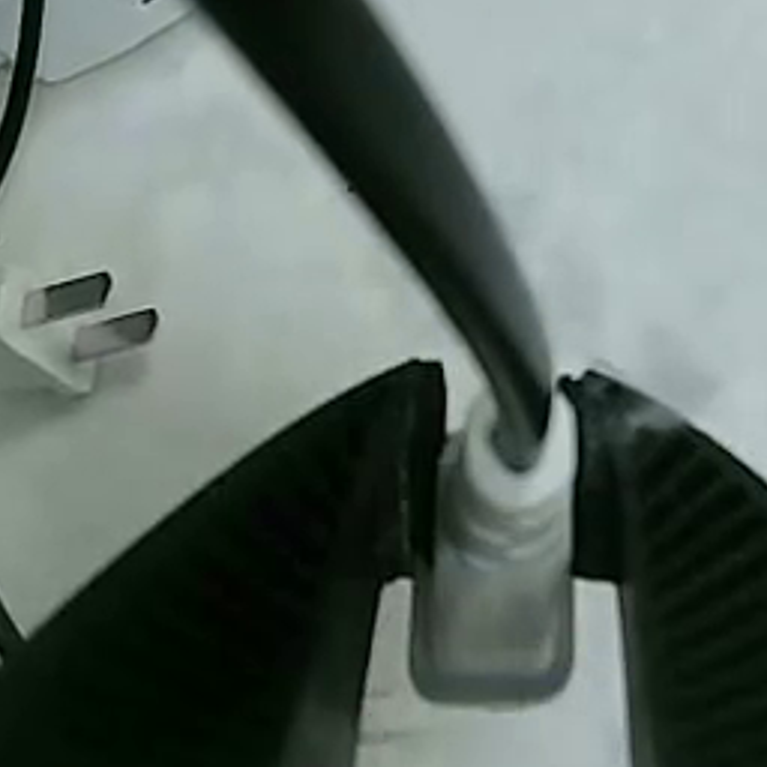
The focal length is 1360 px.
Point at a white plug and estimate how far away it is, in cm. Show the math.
Location: (486, 567)
Endpoints: (437, 547), (571, 549)
Span in pixels = √((571 - 437)² + (549 - 547)²) = 134 px
True span ≈ 1.2 cm
Depth = focal length × true span / span in pixels = 1360 × 1.2 / 134 = 12.2 cm
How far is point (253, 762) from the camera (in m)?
0.084
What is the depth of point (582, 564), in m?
0.127
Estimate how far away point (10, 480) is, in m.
0.220
